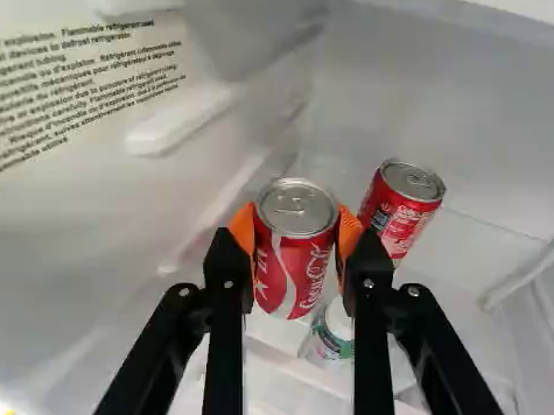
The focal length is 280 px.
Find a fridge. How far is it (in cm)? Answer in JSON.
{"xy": [139, 51], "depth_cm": 9.8}
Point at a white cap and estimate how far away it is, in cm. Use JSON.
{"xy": [338, 322], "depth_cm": 26.5}
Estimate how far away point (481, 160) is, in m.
0.346
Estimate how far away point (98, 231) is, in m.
0.108
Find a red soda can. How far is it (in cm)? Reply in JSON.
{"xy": [294, 211], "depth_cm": 17.9}
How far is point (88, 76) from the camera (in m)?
0.084
